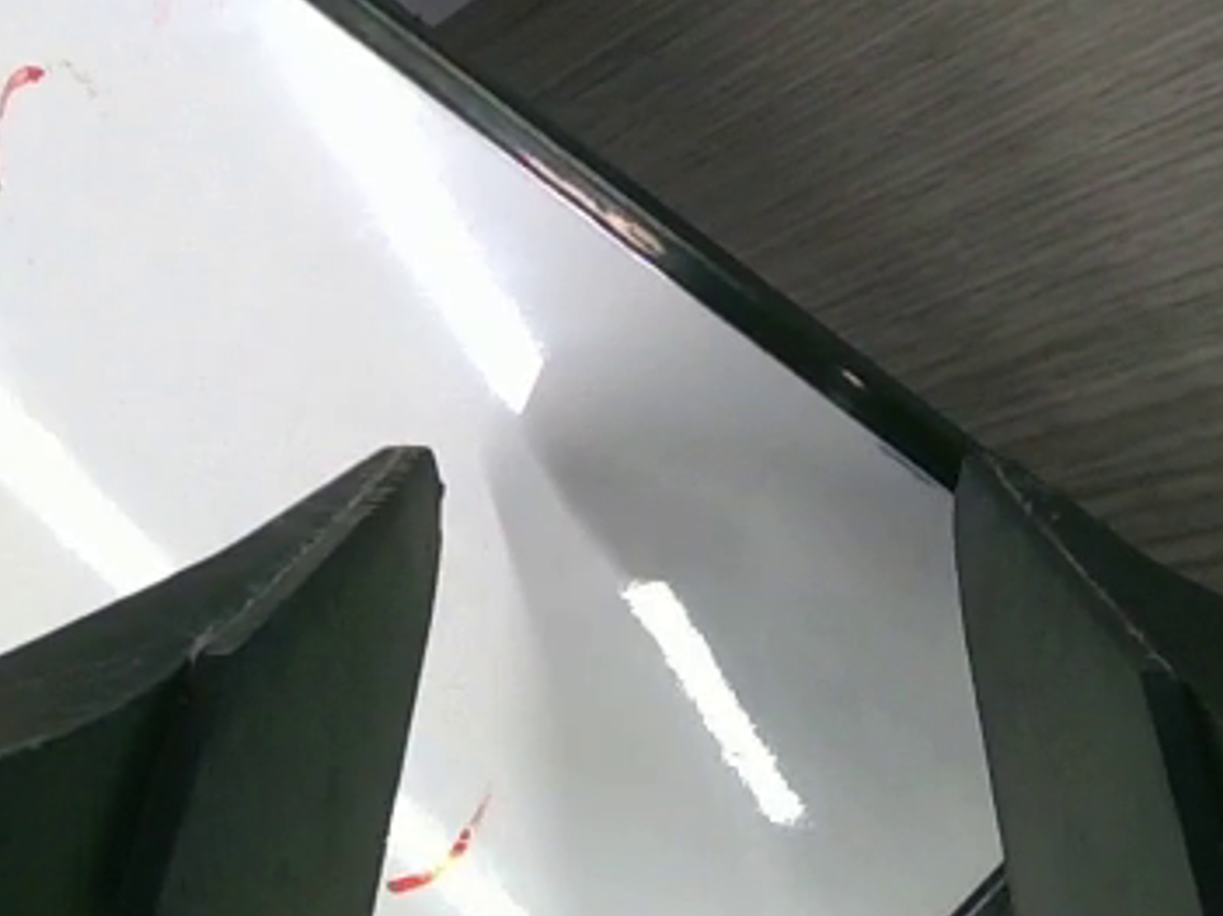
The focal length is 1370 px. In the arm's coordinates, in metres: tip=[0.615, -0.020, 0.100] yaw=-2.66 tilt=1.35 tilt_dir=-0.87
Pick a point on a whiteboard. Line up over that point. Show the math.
Whiteboard: pixel (26, 249)
Where the gripper would land: (749, 500)
Error right in the picture ≈ -0.075 m
Error up in the picture ≈ 0.034 m
Picture right, in the arm's axes = (cos(yaw), sin(yaw)) = (cos(-2.66), sin(-2.66)) = (-0.886, -0.463)
Picture up, in the arm's axes = (-sin(yaw), cos(yaw)) = (0.463, -0.886)
Move = error right * picture right + error up * picture up = -0.075 * (-0.886, -0.463) + 0.034 * (0.463, -0.886) = (0.082, 0.005) m
Goal = tip + move = (0.615, -0.020) + (0.082, 0.005) = (0.697, -0.015) m
Distance to move = sqrt(0.082^2 + 0.005^2) = 0.082 m
Lined up before moving (within 0.02 m)? 0.082 >= 0.02, so no
